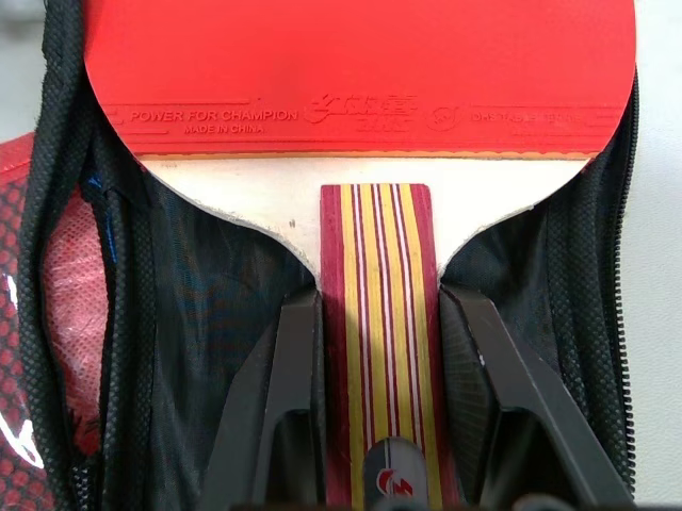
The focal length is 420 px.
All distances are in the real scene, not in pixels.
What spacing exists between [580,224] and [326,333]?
7.9 centimetres

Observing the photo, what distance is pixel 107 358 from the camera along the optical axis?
3.86 inches

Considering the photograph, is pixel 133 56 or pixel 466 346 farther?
pixel 133 56

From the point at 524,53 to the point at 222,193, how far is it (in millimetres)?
82

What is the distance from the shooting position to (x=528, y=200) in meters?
0.102

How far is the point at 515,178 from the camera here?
0.102m

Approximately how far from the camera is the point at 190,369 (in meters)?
0.102

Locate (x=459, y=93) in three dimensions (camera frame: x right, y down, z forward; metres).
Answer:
(0.030, -0.039, 0.103)

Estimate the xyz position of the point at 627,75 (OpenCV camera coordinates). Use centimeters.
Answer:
(7.6, -4.7, 11.0)

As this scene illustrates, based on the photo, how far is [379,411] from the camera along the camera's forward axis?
78mm

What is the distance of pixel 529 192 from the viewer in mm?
102

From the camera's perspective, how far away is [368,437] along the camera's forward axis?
0.077m

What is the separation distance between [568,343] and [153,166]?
11.2cm

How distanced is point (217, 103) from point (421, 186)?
0.168 feet

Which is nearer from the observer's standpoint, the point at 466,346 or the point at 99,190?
the point at 466,346

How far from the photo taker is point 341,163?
0.099 m
